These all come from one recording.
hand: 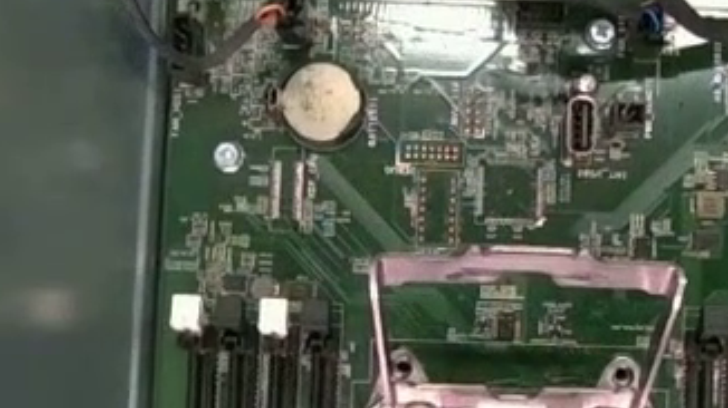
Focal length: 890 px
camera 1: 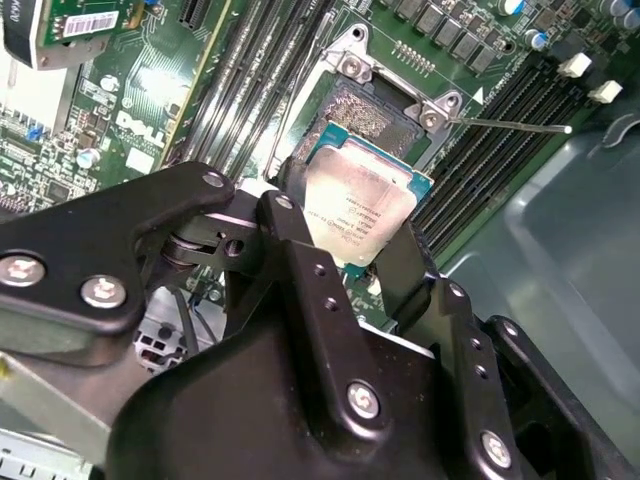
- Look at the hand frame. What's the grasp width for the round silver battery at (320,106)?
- 21 millimetres wide.
